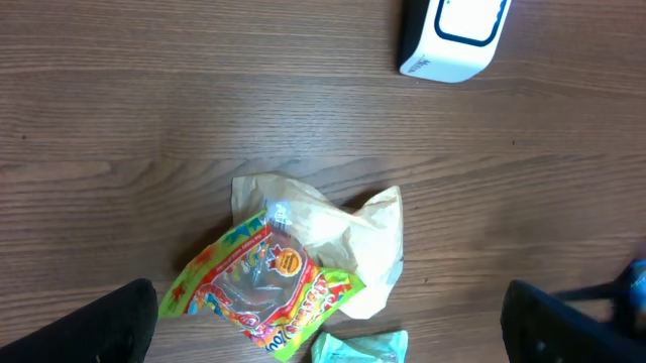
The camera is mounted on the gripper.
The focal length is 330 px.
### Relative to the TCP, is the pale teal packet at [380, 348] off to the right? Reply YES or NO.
YES

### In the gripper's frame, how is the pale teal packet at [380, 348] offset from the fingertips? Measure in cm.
right 6.4 cm, then down 26.6 cm, then forward 18.3 cm

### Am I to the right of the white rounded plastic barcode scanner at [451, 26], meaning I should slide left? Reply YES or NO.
NO

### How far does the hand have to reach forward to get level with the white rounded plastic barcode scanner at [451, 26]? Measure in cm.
approx. 29.3 cm

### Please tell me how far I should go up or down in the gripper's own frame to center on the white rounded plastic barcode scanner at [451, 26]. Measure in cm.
up 6.9 cm

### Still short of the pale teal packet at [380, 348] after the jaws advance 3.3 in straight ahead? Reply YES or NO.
YES

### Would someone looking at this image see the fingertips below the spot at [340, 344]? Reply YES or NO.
NO

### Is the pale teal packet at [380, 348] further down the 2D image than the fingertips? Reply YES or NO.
YES

